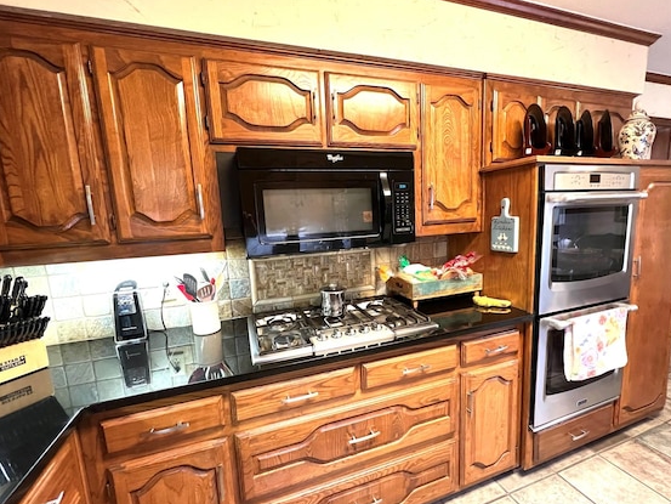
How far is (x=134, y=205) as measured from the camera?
1.33 meters

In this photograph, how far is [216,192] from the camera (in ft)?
4.67

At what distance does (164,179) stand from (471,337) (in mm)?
1445

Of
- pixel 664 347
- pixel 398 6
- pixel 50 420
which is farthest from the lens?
pixel 664 347

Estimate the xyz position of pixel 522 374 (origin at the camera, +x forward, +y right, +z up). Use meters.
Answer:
(1.69, 0.94, -0.62)

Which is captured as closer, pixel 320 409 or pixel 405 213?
pixel 320 409

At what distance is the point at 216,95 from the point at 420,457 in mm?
1745

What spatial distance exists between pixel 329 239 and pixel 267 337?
48cm

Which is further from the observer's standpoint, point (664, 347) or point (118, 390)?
point (664, 347)

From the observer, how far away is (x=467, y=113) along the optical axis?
1.75 m

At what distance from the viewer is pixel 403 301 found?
1866mm

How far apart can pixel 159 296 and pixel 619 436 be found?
9.08 feet

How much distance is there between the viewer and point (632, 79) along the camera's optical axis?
207 centimetres

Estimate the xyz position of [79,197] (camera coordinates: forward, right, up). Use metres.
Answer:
(1.27, -0.91, 0.19)

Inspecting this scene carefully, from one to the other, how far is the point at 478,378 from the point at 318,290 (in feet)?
2.98

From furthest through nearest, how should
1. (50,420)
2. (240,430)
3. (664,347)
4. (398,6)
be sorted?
1. (664,347)
2. (398,6)
3. (240,430)
4. (50,420)

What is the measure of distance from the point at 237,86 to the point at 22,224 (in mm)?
896

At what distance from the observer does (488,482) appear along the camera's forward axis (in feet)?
5.78

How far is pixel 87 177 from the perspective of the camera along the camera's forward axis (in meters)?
1.27

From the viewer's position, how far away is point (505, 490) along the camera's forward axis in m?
1.71

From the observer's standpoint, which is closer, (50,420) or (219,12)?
(50,420)

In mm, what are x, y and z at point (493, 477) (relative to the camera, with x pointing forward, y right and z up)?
(1781, 839, -1199)

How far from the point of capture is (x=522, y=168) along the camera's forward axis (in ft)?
5.22
